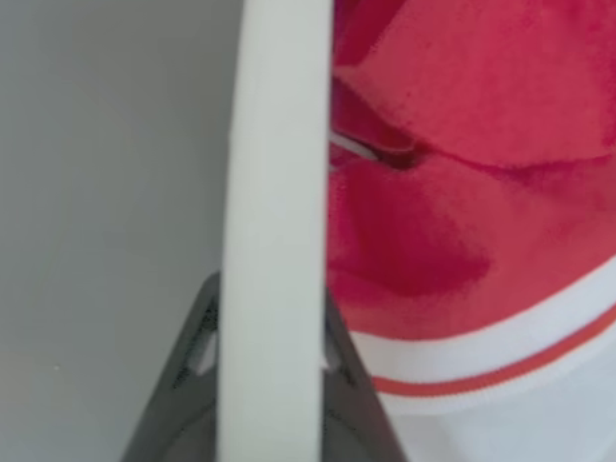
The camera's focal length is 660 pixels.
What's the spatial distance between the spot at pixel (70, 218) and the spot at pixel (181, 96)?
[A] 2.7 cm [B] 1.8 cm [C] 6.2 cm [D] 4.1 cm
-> [C]
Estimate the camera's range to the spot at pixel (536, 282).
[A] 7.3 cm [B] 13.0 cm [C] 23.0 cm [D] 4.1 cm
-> [B]
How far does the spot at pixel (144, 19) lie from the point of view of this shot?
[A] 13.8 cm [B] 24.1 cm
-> [B]
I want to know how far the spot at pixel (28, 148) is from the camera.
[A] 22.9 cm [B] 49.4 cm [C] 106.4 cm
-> [A]
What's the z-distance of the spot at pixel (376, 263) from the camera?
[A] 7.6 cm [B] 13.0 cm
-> [B]
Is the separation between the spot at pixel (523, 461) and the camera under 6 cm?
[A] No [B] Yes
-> [A]
